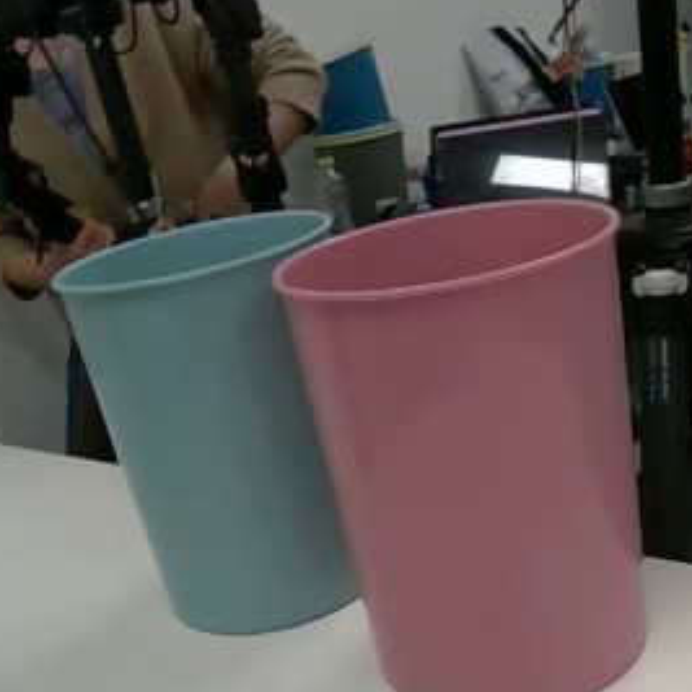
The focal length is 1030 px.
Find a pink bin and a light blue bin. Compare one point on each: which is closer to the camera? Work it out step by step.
Pink bin: pixel (475, 423), depth ~ 43.1 cm
Light blue bin: pixel (193, 366), depth ~ 53.5 cm
Compare the depths: 43.1 < 53.5
Closer to the camera: pink bin
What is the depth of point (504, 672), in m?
0.483
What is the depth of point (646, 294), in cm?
81.8
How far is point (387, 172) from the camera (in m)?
1.773
